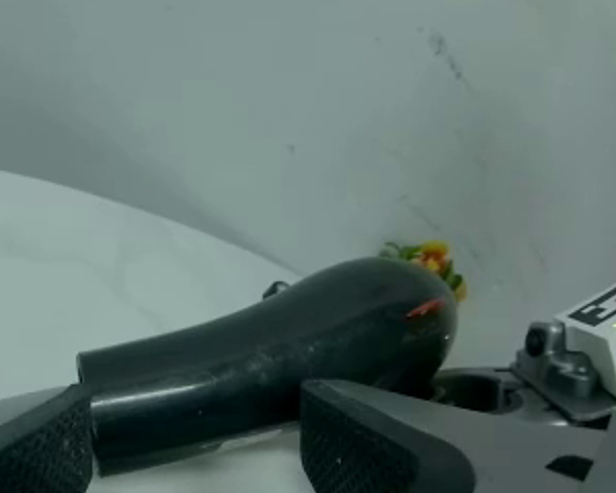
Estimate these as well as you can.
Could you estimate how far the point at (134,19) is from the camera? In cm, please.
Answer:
20.8 centimetres.
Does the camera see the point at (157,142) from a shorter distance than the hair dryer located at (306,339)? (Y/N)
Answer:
N.
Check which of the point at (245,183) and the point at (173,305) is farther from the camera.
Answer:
The point at (245,183).
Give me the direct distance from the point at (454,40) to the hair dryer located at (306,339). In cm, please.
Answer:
36.1 centimetres.
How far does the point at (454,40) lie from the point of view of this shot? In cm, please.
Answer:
31.0 centimetres.
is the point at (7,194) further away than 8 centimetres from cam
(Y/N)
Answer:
Y.
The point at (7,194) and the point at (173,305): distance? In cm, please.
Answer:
16.3 centimetres.
